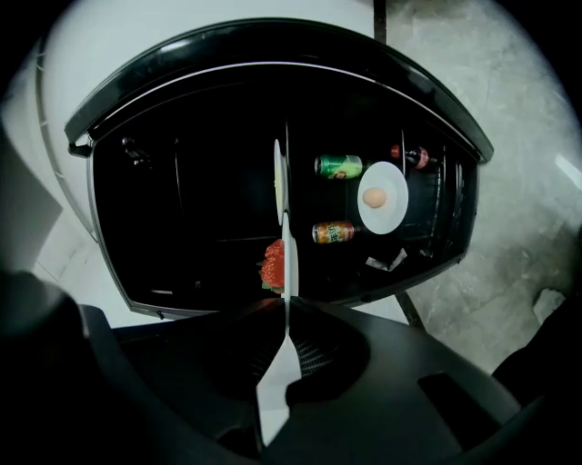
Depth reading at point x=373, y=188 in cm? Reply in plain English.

That's 26 cm.

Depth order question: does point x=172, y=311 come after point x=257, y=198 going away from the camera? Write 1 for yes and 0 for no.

0

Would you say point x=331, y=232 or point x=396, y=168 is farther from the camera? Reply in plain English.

That's point x=331, y=232.

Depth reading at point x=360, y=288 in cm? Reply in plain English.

That's 23 cm.

